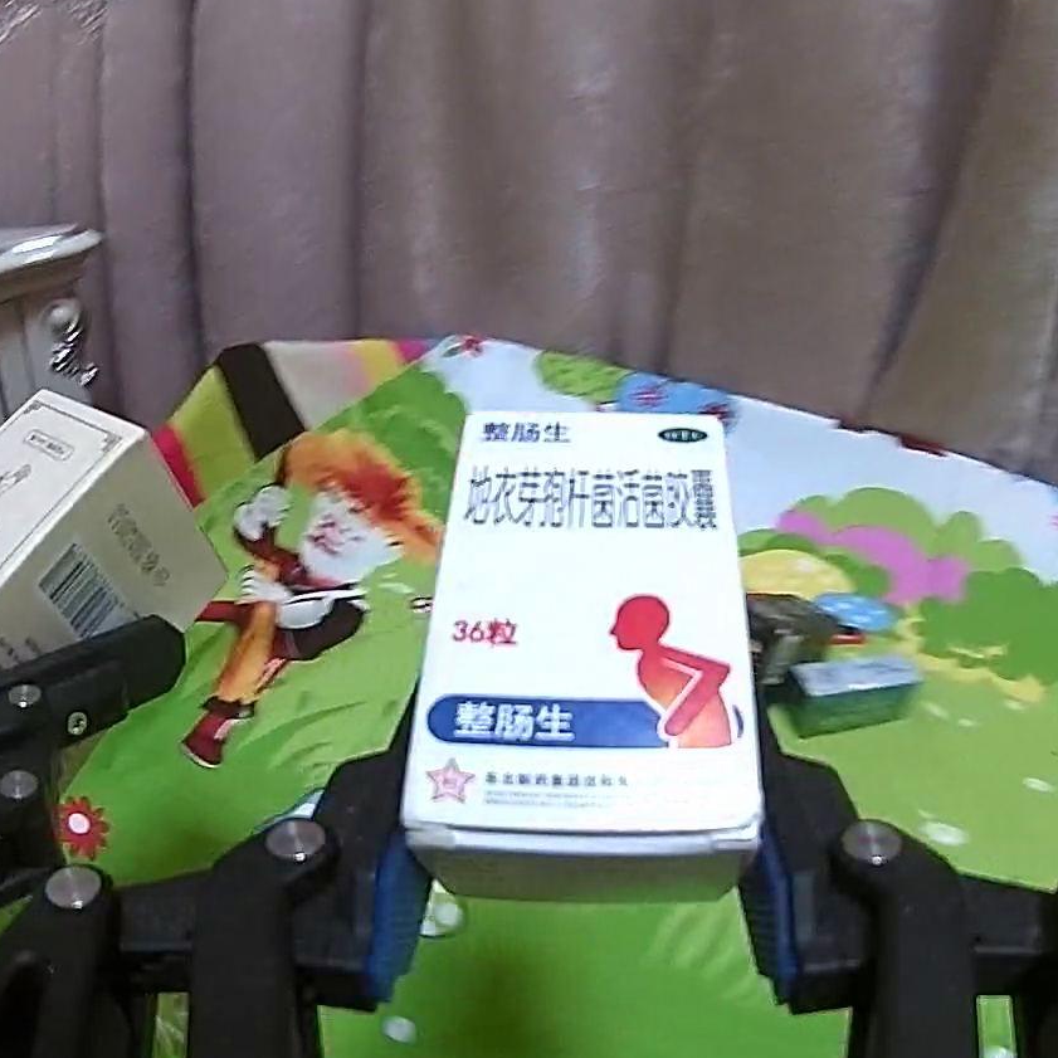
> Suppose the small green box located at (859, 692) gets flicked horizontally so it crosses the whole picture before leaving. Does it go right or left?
left
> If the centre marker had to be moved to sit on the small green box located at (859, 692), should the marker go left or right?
right
